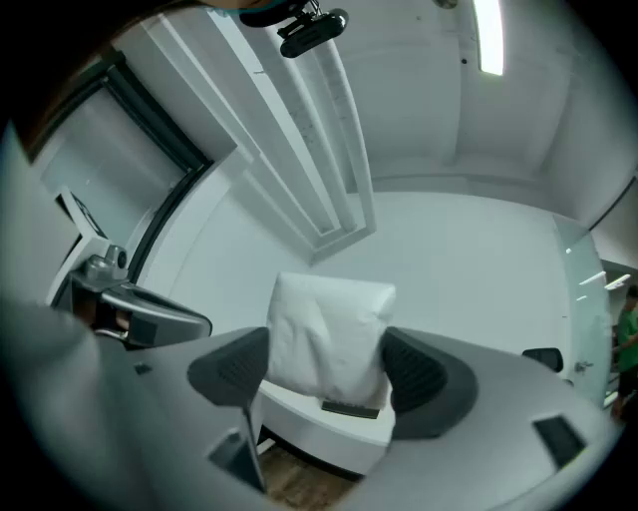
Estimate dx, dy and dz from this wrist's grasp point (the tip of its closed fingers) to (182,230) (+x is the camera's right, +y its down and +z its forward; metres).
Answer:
(-0.533, -0.142, 0.350)

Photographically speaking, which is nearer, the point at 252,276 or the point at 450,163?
the point at 252,276

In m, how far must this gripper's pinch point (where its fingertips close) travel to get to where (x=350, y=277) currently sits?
1.11

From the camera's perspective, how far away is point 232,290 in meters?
0.71

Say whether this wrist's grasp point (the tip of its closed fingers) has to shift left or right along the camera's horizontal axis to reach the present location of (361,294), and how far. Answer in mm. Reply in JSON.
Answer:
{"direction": "right", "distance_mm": 31}

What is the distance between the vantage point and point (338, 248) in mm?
1358

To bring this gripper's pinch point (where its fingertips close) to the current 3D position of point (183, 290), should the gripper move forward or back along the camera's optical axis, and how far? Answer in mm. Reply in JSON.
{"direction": "forward", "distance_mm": 376}

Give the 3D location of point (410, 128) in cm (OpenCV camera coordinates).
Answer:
(108.9, -154.8, 138.4)

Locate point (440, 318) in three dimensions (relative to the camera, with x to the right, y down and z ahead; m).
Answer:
(0.769, 0.430, 0.788)

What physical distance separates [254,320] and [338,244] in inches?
36.74

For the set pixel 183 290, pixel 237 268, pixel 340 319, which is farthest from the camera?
pixel 237 268

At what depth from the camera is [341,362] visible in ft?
0.23

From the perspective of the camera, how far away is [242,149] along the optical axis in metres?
0.62

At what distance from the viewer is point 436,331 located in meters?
0.76

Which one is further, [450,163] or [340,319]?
[450,163]

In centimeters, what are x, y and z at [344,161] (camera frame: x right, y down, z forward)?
(29.4, -122.3, 181.0)

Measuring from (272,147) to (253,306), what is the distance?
100.8cm

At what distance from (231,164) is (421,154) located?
89.22 inches

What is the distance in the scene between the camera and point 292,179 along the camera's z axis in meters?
1.04

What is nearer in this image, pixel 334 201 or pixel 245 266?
pixel 245 266

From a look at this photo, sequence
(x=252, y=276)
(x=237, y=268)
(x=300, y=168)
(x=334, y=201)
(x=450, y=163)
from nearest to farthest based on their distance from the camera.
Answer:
(x=237, y=268) → (x=252, y=276) → (x=300, y=168) → (x=334, y=201) → (x=450, y=163)

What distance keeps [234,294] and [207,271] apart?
0.653 ft

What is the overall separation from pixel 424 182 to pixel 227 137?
1.95 meters

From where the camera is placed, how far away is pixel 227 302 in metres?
0.68

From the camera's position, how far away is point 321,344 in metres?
0.08

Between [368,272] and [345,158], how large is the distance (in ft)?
5.18

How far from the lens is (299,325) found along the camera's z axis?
0.09 meters
